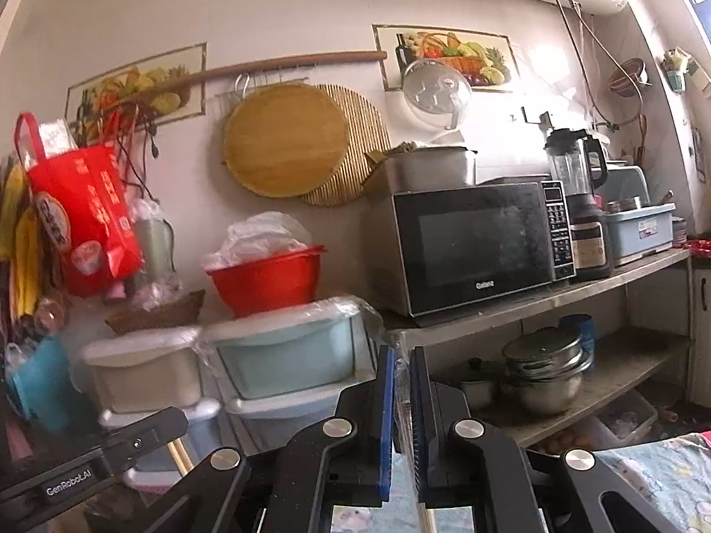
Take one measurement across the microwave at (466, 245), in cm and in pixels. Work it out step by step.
Real span ≈ 25.3 cm
Opposite edges: (458, 188), (475, 302)
Span in the image = √((475 - 458)² + (302 - 188)²) = 115 px
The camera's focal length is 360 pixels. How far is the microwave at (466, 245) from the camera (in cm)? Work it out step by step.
Distance = focal length × real span / span in the image = 360 × 25.3 / 115 = 79.2 cm
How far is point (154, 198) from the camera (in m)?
0.876
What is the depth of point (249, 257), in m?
0.742
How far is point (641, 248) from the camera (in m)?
1.011
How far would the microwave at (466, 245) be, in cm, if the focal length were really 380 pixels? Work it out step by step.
Distance = focal length × real span / span in the image = 380 × 25.3 / 115 = 83.6 cm
